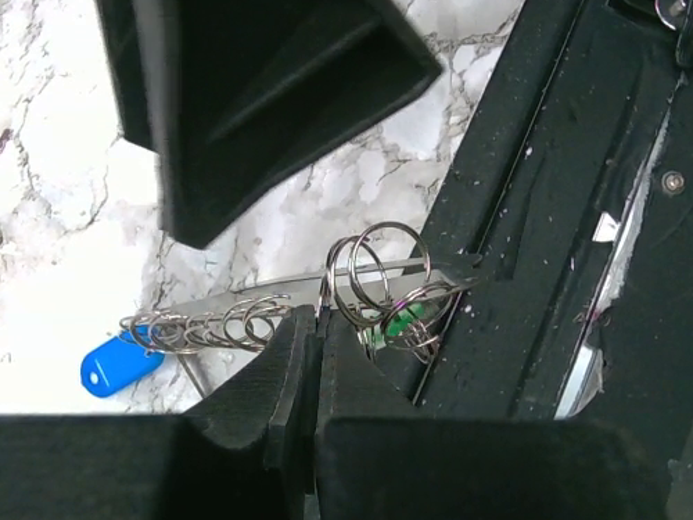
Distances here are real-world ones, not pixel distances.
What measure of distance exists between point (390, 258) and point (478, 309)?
50mm

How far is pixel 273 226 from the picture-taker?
0.872 ft

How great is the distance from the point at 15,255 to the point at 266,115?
19.4 cm

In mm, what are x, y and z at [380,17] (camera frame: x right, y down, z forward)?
(7, -47, 105)

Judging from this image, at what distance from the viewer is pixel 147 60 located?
10.6 centimetres

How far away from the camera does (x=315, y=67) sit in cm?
11.2

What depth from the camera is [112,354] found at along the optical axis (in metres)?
0.243

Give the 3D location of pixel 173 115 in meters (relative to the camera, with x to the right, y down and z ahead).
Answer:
(-0.036, -0.030, 0.112)

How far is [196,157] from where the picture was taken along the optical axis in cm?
12.4

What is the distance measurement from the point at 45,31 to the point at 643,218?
1.051 feet

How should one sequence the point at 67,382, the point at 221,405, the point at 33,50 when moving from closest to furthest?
the point at 221,405
the point at 67,382
the point at 33,50

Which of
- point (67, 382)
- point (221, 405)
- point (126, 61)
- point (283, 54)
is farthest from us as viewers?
point (67, 382)

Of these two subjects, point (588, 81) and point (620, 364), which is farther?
point (588, 81)

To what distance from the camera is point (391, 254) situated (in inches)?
10.49

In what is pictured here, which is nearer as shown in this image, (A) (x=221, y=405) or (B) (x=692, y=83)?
(A) (x=221, y=405)

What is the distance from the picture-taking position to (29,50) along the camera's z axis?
27.4cm

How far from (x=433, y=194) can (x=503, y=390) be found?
10.1 cm

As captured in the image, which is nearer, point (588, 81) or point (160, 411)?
point (160, 411)

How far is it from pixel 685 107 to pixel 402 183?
0.513 ft

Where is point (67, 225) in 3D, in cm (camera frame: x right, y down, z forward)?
(-13.5, -1.7, 26.1)

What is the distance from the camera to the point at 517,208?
10.82 inches

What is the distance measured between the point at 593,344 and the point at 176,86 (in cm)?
23.0

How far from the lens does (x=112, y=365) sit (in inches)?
9.54
